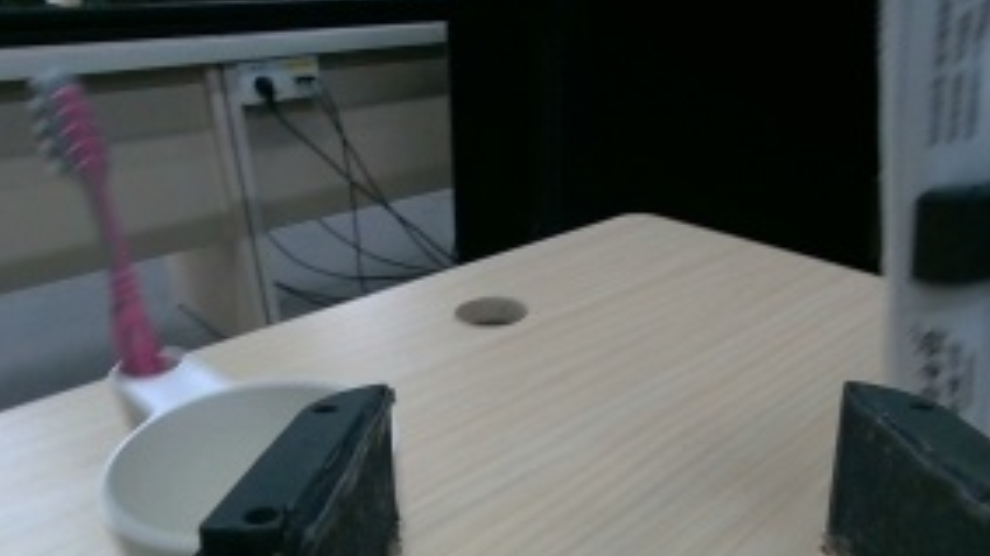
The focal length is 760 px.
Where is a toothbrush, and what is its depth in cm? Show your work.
Pixel: (68, 138)
Edges: (49, 75), (150, 377)
Size in the image = √((150 - 49)² + (377 - 75)²) = 318 px
Actual size ≈ 9.0 cm
Distance = focal length · actual size / size in the image = 760 · 9.0 / 318 = 21.5 cm
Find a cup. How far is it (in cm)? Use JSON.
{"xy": [208, 421], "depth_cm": 22.7}
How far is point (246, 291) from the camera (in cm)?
172.3
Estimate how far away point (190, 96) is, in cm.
144.5
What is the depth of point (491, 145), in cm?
150.4
